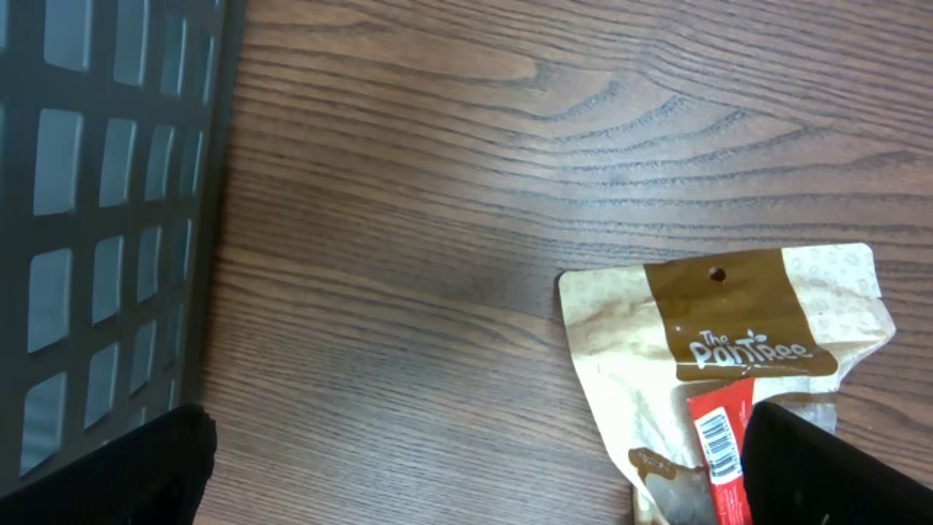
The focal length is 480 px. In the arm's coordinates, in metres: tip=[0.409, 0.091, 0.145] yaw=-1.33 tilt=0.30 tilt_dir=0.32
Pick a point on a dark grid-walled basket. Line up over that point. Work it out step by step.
Dark grid-walled basket: at (102, 219)
Where the gripper would land: (473, 283)
Error right in the picture ≈ -0.111 m
Error up in the picture ≈ 0.039 m
Picture right, in the arm's axes = (cos(yaw), sin(yaw)) = (cos(-1.33), sin(-1.33)) = (0.238, -0.971)
Picture up, in the arm's axes = (-sin(yaw), cos(yaw)) = (0.971, 0.238)
Move = error right × picture right + error up × picture up = -0.111 × (0.238, -0.971) + 0.039 × (0.971, 0.238) = (0.011, 0.117) m
Target = tip + move = (0.409, 0.091) + (0.011, 0.117) = (0.420, 0.208) m
Length of the move = √(0.011² + 0.117²) = 0.118 m
Lined up already (within 0.02 m)? 0.118 ≥ 0.02, so no
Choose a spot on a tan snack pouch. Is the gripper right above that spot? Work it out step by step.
Tan snack pouch: at (656, 350)
Where the gripper would land: (473, 283)
Error right in the picture ≈ 0.087 m
Error up in the picture ≈ -0.026 m
Picture right, in the arm's axes = (cos(yaw), sin(yaw)) = (cos(-1.33), sin(-1.33)) = (0.238, -0.971)
Picture up, in the arm's axes = (-sin(yaw), cos(yaw)) = (0.971, 0.238)
Move = error right × picture right + error up × picture up = 0.087 × (0.238, -0.971) + (-0.026) × (0.971, 0.238) = (-0.005, -0.091) m
Target = tip + move = (0.409, 0.091) + (-0.005, -0.091) = (0.404, 0.000) m
Length of the move = √((-0.005)² + (-0.091)²) = 0.091 m
Lined up (within 0.02 m)? 0.091 ≥ 0.02, so no
